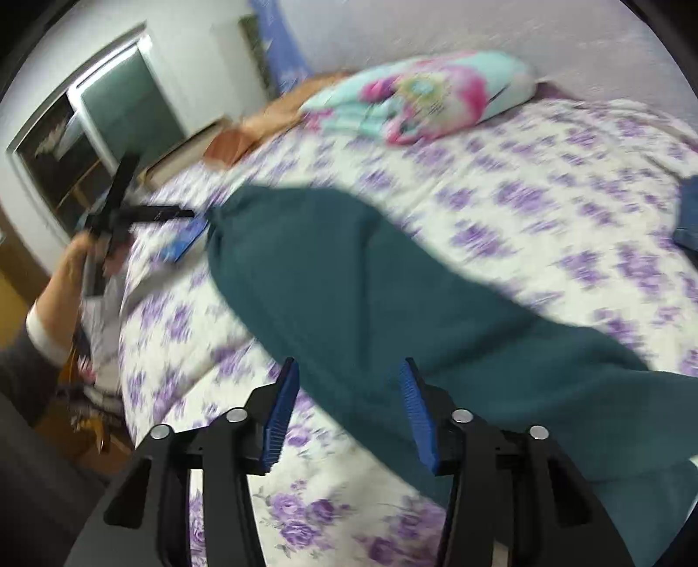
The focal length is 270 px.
Question: Does the surface at [274, 316] fall at a range of less than 5 inches from the camera?
Answer: nope

Question: Now find how far the surface at [274, 316] is from the surface at [395, 139]. No need to be exact.
Answer: 13 inches

Question: Guess how far the surface at [489, 307] is from the lens. No need to be exact.
Answer: 7 inches

Question: Report the depth value at the surface at [555, 150]. No need to be exact.
Answer: 12 inches

Question: The surface at [337, 124] vs the surface at [155, 411], which is nearer the lens?
Answer: the surface at [155, 411]

Question: How far are the surface at [155, 411] and the surface at [417, 136] from each other? No need to be exact.
Answer: 20 inches

